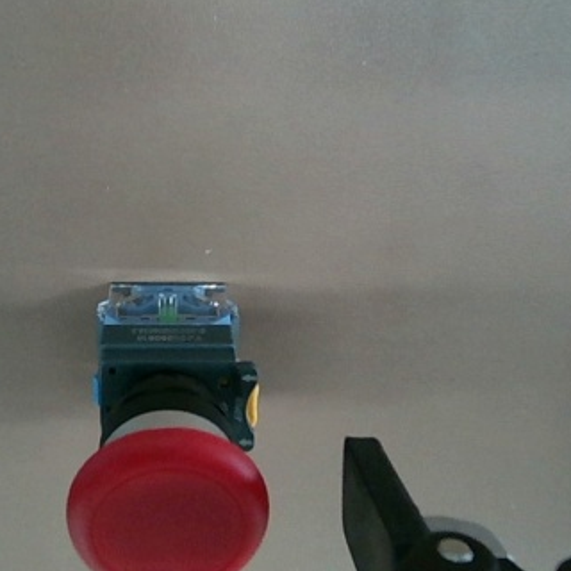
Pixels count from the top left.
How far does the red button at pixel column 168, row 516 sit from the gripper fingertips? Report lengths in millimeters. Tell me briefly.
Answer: Estimated at 27 millimetres.
